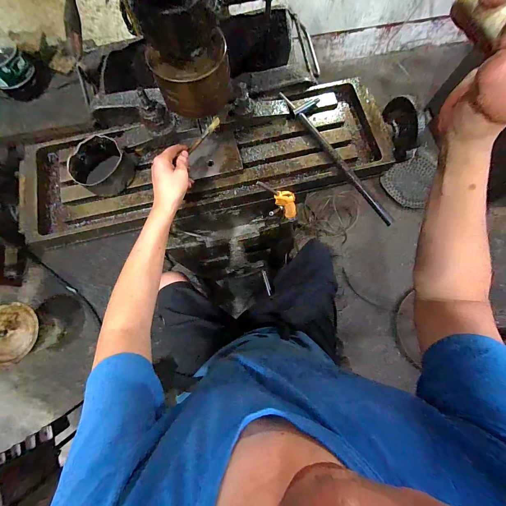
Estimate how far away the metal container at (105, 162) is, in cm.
51.9
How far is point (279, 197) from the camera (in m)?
0.544
